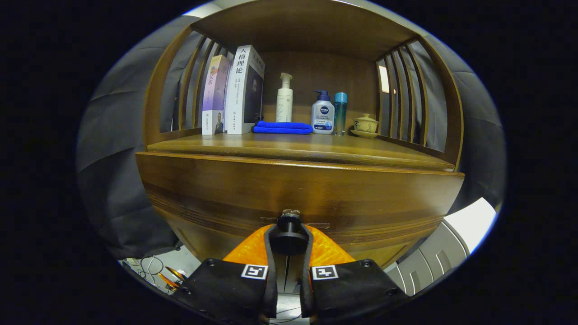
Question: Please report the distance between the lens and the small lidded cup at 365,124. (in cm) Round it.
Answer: 37 cm, roughly.

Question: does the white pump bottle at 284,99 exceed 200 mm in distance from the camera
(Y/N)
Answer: Y

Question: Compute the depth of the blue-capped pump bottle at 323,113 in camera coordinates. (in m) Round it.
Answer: About 0.36 m.

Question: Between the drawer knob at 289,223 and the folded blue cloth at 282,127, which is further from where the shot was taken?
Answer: That's the folded blue cloth.

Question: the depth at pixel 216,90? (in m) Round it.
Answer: Around 0.26 m.

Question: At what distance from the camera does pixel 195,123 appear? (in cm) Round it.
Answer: Looks like 29 cm.

